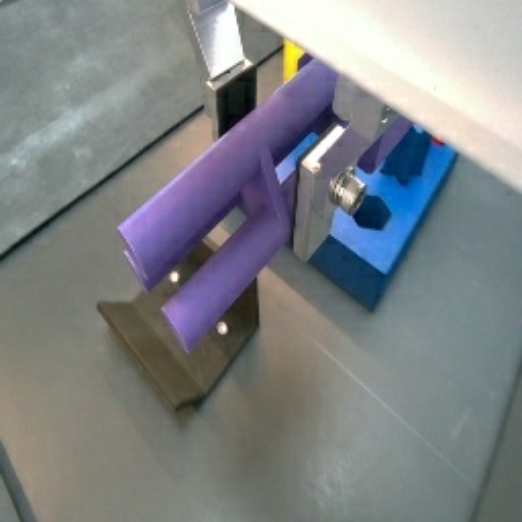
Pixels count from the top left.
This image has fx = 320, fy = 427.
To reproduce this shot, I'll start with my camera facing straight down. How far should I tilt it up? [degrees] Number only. 39
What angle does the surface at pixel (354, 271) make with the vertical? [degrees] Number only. 0
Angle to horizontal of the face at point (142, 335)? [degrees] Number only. 50
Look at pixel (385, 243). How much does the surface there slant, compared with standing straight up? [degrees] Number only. 89
